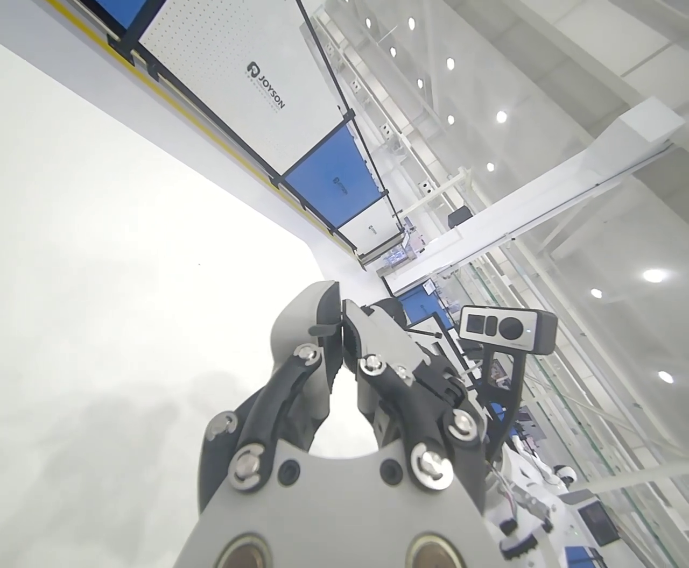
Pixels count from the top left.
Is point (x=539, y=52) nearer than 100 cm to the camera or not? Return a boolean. false
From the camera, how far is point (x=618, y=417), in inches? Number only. 140.2
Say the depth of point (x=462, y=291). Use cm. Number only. 414.4
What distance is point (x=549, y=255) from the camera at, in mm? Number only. 3691
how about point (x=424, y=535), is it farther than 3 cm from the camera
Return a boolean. true
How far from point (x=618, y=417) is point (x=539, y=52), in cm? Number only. 498.9
